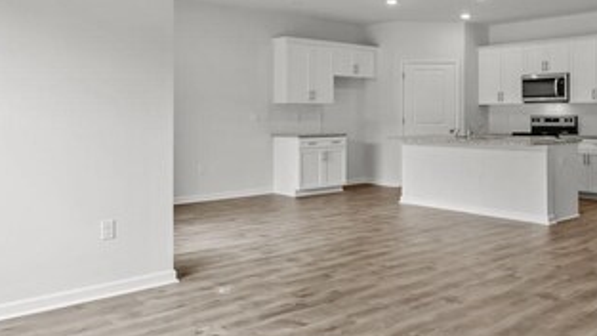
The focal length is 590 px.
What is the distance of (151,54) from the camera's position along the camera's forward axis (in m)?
4.05

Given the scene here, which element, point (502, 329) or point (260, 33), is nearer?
point (502, 329)

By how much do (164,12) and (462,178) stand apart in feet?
13.7

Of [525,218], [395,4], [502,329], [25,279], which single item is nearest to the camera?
[502,329]

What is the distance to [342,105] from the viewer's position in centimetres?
953

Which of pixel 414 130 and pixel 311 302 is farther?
pixel 414 130

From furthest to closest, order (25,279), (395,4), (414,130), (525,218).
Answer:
1. (414,130)
2. (395,4)
3. (525,218)
4. (25,279)

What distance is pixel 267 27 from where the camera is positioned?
8.57 metres

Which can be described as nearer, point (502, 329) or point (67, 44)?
point (502, 329)

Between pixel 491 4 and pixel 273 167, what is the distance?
3.85 meters

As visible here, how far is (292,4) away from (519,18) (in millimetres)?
3483

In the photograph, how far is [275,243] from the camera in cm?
538

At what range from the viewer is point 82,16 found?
376 centimetres

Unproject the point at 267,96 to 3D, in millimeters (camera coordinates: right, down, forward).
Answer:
(-418, -1059, 8692)

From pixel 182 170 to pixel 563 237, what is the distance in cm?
477

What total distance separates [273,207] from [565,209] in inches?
136

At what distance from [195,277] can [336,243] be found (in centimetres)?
142

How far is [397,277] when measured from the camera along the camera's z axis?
4173 mm

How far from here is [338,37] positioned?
9.41 meters

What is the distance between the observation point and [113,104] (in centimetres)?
392

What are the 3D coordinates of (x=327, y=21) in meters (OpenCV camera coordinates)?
(0.47, -2.33, 9.24)

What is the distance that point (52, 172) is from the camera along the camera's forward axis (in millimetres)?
3737

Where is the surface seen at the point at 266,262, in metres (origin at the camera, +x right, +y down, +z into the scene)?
(-0.23, 0.72, 4.72)
